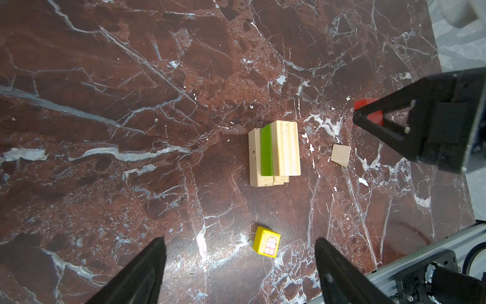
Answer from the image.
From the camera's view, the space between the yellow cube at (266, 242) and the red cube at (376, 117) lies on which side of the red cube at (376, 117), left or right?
left
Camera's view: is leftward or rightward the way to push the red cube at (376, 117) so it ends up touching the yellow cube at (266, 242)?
leftward
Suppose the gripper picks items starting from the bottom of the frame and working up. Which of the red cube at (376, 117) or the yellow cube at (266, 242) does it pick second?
the red cube
